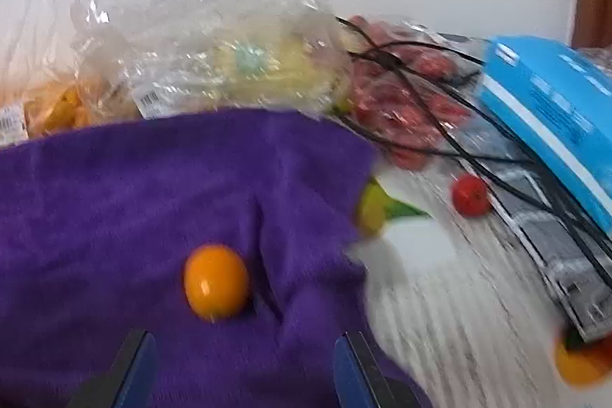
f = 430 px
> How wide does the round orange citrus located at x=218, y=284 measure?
3.1 cm
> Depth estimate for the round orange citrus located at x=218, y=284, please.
19.9 cm
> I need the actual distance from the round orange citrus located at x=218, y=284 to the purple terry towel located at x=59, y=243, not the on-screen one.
13.3 cm
